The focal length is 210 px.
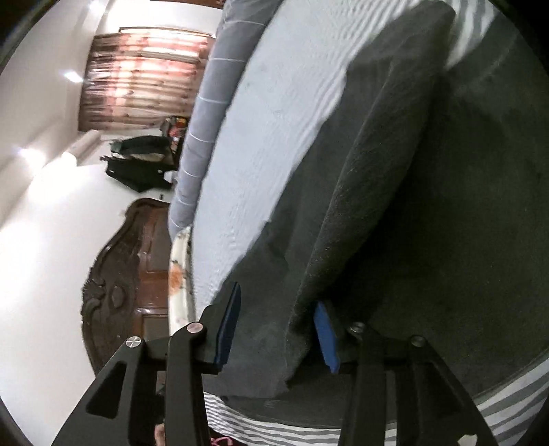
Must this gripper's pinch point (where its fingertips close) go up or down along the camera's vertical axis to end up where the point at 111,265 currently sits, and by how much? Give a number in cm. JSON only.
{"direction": "down", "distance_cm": 22.0}

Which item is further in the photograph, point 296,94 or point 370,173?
point 296,94

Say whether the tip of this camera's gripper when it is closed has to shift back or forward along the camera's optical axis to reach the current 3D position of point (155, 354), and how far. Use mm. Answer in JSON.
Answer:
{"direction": "back", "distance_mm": 69}

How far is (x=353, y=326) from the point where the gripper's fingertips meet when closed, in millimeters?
64

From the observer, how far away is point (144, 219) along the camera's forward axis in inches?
65.90

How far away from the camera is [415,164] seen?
0.332 ft

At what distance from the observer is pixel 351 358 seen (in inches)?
2.42

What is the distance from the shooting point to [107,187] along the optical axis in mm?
1800

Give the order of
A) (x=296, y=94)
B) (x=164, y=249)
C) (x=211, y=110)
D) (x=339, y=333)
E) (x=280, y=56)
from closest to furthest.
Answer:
1. (x=339, y=333)
2. (x=296, y=94)
3. (x=280, y=56)
4. (x=211, y=110)
5. (x=164, y=249)

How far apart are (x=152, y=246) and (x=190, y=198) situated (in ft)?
2.352

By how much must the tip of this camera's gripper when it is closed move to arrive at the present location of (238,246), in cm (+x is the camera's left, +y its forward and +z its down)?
(6.3, 26.7, -1.1)

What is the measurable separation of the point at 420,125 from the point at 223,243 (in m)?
0.459

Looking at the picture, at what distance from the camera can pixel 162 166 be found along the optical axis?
6.909ft

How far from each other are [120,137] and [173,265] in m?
3.102

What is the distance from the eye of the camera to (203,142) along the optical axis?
0.886 meters

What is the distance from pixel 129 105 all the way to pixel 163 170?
5.621 feet

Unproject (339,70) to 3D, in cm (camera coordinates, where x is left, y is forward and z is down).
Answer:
(-7.9, 18.5, -19.1)

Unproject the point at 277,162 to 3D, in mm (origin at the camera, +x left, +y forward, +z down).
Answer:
(-8, 298, -102)

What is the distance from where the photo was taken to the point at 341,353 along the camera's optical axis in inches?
2.56

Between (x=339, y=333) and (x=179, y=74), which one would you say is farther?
(x=179, y=74)

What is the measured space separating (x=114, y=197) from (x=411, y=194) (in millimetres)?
2425

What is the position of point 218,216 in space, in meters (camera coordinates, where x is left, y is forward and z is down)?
(0.150, 0.580, -0.043)

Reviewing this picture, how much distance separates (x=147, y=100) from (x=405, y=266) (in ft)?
12.328

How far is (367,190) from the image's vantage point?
97mm

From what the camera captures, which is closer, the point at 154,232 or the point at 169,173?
the point at 154,232

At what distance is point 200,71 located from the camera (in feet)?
7.815

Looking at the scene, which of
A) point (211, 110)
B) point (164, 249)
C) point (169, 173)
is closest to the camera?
point (211, 110)
